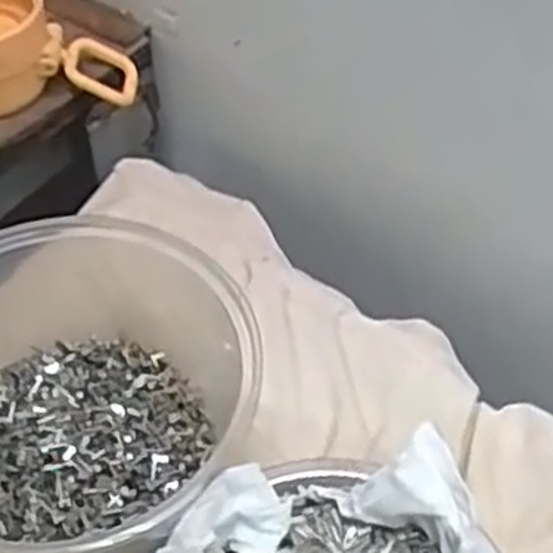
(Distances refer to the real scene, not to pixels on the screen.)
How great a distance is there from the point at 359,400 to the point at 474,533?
3.26 inches

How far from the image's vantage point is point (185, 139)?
566mm

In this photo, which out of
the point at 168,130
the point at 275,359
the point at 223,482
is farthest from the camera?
the point at 168,130

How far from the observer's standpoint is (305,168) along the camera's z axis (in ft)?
1.951

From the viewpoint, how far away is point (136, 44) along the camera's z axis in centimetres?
51.4

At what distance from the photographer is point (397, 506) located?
34.3 cm

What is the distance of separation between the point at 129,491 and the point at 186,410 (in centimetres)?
4.2

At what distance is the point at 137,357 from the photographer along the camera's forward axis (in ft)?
1.278

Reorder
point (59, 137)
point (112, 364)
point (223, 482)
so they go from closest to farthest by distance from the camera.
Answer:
point (223, 482)
point (112, 364)
point (59, 137)

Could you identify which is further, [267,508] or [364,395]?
[364,395]

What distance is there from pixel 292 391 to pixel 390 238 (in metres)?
0.252

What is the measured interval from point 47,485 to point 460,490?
15.4 cm

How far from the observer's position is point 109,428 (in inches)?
14.32

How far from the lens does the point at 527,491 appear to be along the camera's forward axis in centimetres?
36.7

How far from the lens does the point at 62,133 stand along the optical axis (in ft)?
1.626

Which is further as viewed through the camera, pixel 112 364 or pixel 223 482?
pixel 112 364

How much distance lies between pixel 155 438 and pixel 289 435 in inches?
2.30

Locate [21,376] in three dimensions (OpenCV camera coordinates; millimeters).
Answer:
(-106, 41, 385)

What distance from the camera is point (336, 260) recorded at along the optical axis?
658 mm

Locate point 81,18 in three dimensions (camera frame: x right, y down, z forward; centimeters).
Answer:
(-10.7, -14.2, 52.6)

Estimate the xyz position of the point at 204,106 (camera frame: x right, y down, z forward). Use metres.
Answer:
(-0.041, -0.096, 0.546)

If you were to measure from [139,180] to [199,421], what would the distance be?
163mm
